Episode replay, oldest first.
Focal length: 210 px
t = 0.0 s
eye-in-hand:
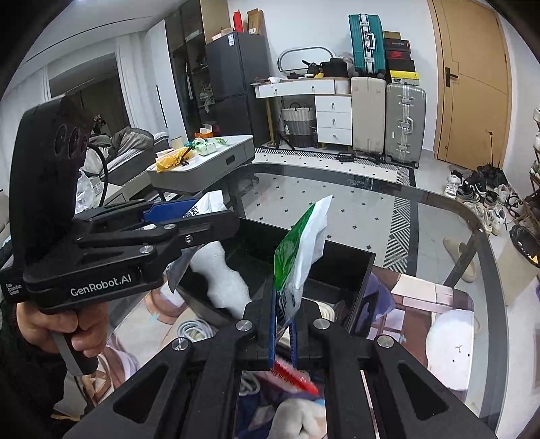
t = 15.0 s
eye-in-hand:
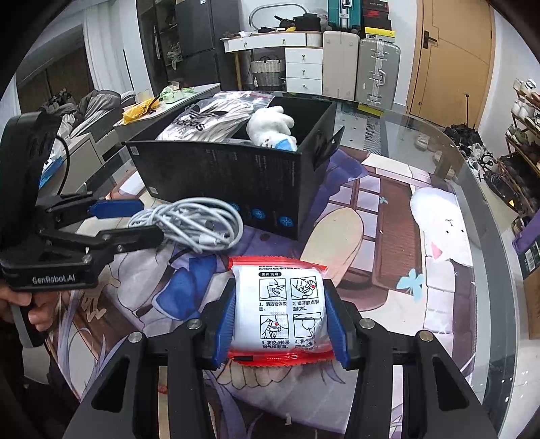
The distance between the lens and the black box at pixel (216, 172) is 13 centimeters.
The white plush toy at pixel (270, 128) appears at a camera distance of 15 centimeters.
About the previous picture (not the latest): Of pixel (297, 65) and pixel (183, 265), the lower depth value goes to pixel (183, 265).
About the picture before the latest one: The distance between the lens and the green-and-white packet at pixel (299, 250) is 8 centimeters.
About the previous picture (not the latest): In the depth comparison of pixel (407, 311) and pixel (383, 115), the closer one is pixel (407, 311).
